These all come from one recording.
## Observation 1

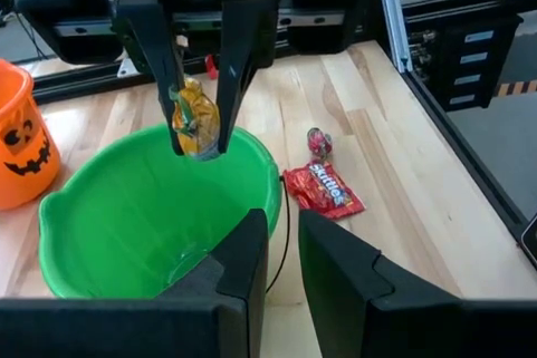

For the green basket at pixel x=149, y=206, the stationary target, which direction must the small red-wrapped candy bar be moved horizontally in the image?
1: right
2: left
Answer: 2
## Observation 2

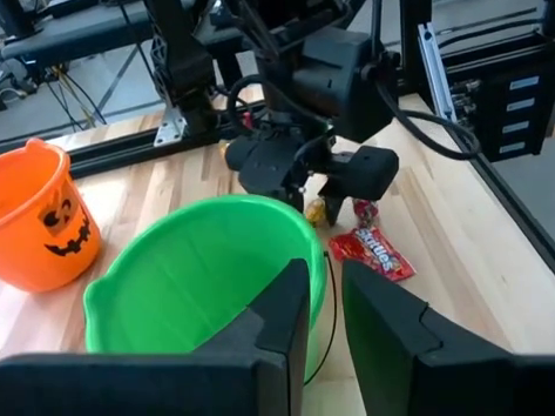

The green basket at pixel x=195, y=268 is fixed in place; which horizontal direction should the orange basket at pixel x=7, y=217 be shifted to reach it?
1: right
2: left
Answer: 1
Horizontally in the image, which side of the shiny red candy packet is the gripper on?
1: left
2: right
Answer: 1
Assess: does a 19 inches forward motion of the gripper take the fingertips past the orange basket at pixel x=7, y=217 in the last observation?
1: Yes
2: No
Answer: 1
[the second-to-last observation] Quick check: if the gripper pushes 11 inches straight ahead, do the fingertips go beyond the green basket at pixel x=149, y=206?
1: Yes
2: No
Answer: 1
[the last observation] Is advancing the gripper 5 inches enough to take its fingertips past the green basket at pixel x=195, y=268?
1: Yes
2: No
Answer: 2
